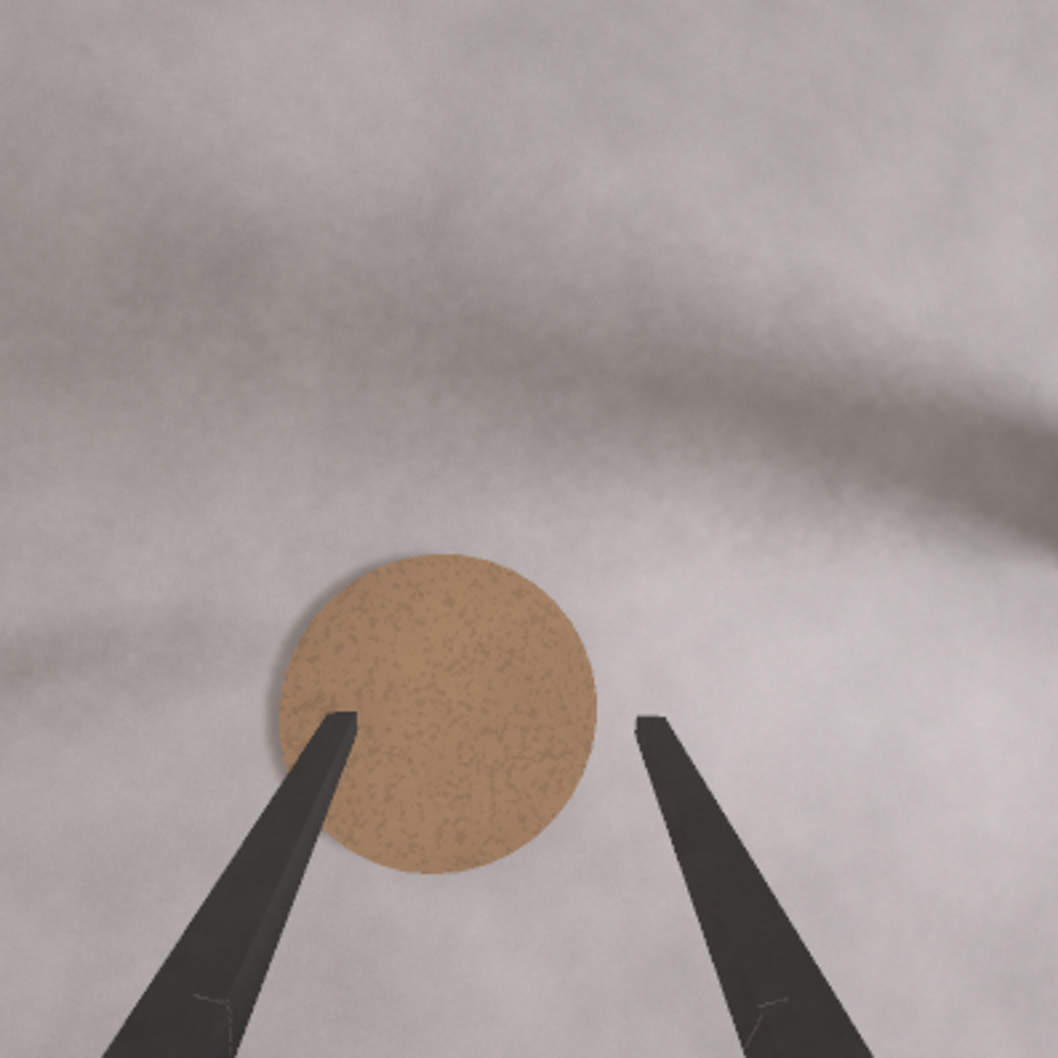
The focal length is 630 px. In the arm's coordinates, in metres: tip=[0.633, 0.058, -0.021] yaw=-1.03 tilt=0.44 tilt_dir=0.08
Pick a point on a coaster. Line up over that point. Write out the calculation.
Coaster: at (443, 710)
Where the gripper would land: (446, 684)
Offset right in the image ~ -0.001 m
Offset up in the image ~ -0.008 m
Image right, in the arm's axes = (cos(yaw), sin(yaw)) = (cos(-1.03), sin(-1.03)) = (0.515, -0.857)
Image up, in the arm's axes = (-sin(yaw), cos(yaw)) = (0.857, 0.515)
Move = offset right * image right + offset up * image up = -0.001 * (0.515, -0.857) + (-0.008) * (0.857, 0.515) = (-0.007, -0.003) m
Goal = tip + move = (0.633, 0.058) + (-0.007, -0.003) = (0.626, 0.055) m
Distance to move = sqrt((-0.007)**2 + (-0.003)**2) = 0.008 m
Lined up before moving (within 0.02 m)? 0.008 < 0.02, so yes
